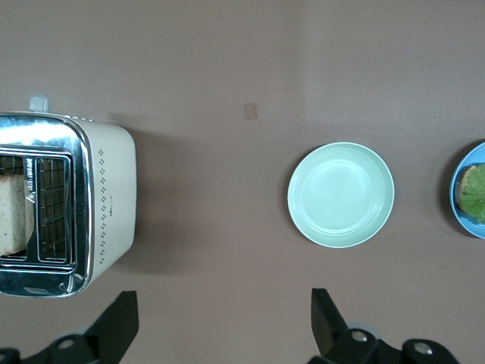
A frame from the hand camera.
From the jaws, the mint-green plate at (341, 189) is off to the right as seen in the photo.
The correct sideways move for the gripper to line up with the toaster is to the left.
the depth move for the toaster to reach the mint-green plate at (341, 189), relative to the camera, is farther
